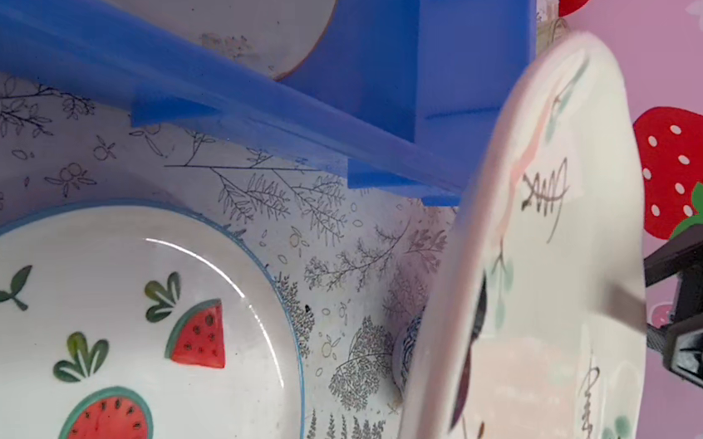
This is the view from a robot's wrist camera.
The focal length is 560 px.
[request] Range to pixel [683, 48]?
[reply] About 748 mm.
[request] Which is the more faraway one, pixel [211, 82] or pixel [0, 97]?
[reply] Pixel [0, 97].
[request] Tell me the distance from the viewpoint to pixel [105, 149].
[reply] About 251 mm.
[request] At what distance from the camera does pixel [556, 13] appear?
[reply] About 795 mm.
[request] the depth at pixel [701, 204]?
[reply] About 717 mm.
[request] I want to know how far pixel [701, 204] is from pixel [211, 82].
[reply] About 754 mm.
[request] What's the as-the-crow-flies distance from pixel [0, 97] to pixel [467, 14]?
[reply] About 322 mm.
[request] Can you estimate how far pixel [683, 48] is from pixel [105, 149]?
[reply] About 790 mm.
